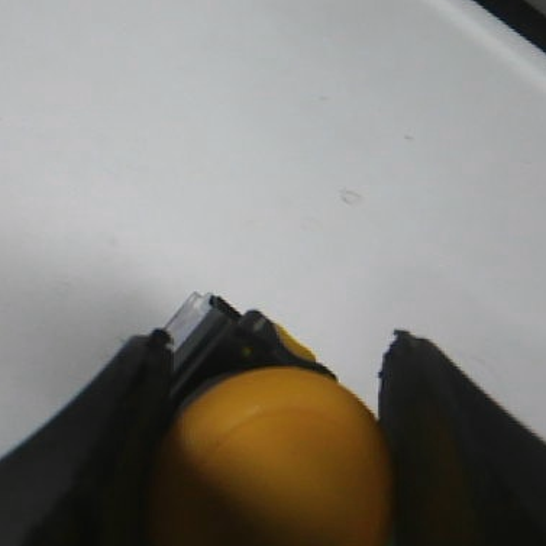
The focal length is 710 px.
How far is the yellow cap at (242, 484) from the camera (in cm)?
10.7
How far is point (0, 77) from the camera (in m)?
0.286
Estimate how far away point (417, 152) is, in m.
0.330
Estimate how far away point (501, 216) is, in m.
0.337
